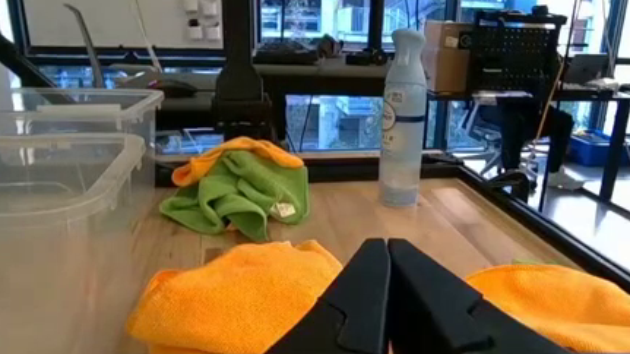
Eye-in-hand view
Figure out whether point (629, 49) or point (424, 258) is nearer the camera.

point (424, 258)

Point (525, 79) farther than point (79, 344) by?

~2099 mm

Identify the one closer to the camera: point (453, 68) or point (143, 111).

point (143, 111)

Give me the range from the camera to point (119, 331).

~399 mm

